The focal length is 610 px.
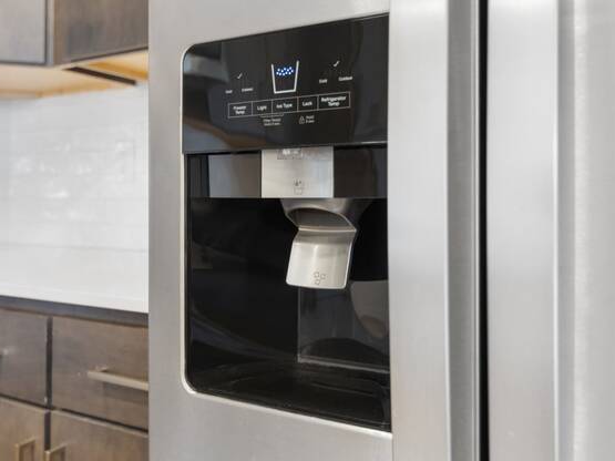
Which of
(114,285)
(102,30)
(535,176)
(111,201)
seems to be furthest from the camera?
(111,201)

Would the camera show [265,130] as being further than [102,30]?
No

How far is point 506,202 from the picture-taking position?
0.48m

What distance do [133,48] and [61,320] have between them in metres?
0.56

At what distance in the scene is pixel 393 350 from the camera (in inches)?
20.4

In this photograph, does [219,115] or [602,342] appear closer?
[602,342]

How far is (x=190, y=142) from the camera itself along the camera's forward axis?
0.64 meters

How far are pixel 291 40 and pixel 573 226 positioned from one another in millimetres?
301

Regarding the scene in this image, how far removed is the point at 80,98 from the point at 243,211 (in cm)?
129

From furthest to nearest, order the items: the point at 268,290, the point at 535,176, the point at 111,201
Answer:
the point at 111,201, the point at 268,290, the point at 535,176

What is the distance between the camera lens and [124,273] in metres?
1.23

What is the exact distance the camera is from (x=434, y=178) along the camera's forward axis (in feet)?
1.62

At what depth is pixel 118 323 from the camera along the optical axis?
0.96m

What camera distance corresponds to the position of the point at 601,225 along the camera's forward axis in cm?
46

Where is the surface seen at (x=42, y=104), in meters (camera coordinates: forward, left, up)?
(1.87, 0.82, 0.39)

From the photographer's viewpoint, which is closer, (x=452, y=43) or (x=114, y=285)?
(x=452, y=43)

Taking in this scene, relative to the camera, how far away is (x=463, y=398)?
1.64ft

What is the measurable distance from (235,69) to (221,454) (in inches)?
15.7

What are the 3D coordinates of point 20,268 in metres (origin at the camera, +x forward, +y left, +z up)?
(1.30, 0.62, -0.08)

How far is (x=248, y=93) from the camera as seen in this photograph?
0.61m

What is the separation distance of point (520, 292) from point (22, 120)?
184 cm

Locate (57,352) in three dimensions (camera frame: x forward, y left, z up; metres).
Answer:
(1.02, 0.42, -0.21)

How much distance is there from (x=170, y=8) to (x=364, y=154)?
280 mm
